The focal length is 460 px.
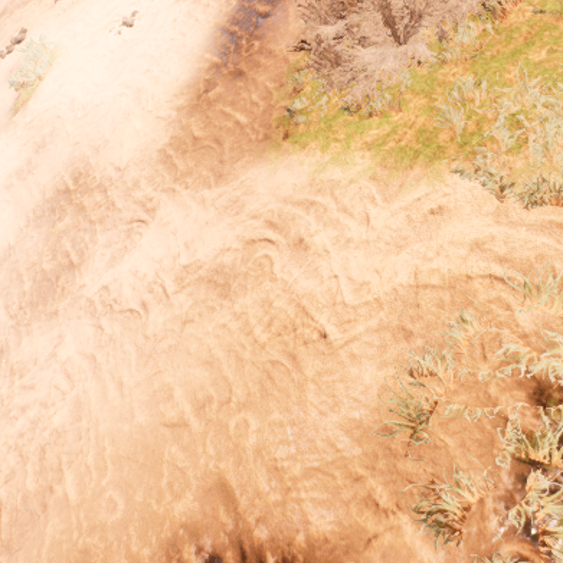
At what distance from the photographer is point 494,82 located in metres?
2.42

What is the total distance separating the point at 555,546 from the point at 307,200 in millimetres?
2072

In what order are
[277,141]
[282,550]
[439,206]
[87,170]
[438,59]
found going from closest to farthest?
1. [282,550]
2. [439,206]
3. [438,59]
4. [277,141]
5. [87,170]

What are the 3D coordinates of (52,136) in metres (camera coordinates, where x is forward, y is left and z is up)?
(5.58, 2.72, 1.76)

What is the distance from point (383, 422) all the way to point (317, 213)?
4.38ft

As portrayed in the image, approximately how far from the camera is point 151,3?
5.71 metres

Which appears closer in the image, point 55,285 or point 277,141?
point 277,141

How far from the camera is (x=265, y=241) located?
116 inches

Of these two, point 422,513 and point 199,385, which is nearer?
point 422,513

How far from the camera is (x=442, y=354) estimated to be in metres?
1.99

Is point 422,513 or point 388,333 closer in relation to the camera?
point 422,513

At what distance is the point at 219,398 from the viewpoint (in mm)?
2718

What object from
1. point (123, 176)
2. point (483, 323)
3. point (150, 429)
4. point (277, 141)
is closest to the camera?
point (483, 323)

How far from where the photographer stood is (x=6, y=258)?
506 cm

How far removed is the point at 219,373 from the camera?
2.79 m

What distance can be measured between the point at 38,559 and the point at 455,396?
2.72 meters

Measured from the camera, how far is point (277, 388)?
2525 mm

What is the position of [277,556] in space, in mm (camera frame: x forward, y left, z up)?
(2182, 10, -1228)

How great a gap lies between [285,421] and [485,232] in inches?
54.3

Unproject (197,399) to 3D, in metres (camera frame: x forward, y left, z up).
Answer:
(2.80, 0.48, -0.68)

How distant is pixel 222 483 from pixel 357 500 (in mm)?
765

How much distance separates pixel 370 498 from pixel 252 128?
2.61m

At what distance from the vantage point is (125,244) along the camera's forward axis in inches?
152
